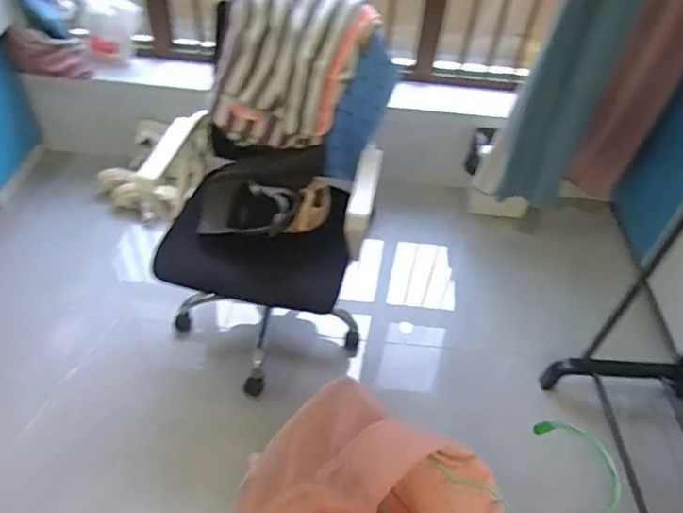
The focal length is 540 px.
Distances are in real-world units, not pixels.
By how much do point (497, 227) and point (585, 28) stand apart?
80.9 centimetres

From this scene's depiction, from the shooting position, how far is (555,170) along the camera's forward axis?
191.8 centimetres

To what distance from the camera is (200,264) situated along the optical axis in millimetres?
1423

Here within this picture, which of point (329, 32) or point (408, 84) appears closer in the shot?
point (329, 32)

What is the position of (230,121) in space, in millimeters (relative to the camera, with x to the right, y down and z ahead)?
(-283, -346, 1389)

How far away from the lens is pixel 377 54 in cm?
131.6

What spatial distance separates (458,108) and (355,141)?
93.9 centimetres

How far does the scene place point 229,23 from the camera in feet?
4.275

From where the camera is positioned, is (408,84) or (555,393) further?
(408,84)

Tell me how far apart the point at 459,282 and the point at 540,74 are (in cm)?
95.5

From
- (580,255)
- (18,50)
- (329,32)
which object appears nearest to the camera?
(329,32)

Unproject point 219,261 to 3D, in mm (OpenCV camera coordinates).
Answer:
(-322, 12, 1437)

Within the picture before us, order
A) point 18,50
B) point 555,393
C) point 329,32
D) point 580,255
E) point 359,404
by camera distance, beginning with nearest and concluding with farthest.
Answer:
point 359,404 < point 329,32 < point 555,393 < point 18,50 < point 580,255

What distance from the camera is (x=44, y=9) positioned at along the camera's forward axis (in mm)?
1848

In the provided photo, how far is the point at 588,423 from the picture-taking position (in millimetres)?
1536

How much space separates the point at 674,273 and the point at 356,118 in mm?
989

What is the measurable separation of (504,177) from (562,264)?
45.3 centimetres

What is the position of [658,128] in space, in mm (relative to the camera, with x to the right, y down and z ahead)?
(1064, -432, 1810)

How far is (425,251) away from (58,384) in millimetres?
1913

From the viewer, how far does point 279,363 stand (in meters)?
1.595

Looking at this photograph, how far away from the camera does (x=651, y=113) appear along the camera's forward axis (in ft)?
5.869

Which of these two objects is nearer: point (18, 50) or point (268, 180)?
point (268, 180)

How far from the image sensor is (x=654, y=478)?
155.1 cm
